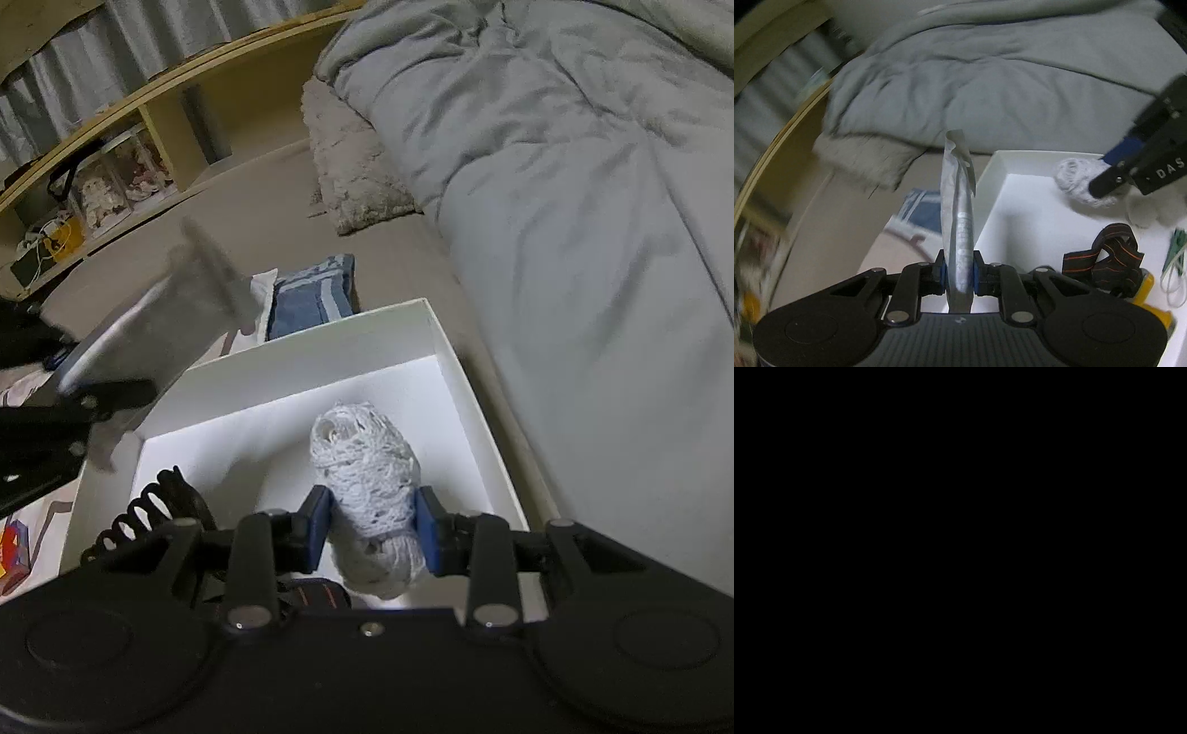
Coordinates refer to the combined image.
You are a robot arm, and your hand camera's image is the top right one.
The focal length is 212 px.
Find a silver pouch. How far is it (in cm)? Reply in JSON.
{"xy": [959, 214], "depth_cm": 12.3}
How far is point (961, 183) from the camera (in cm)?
13.0
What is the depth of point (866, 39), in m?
0.79
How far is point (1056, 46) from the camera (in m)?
0.24
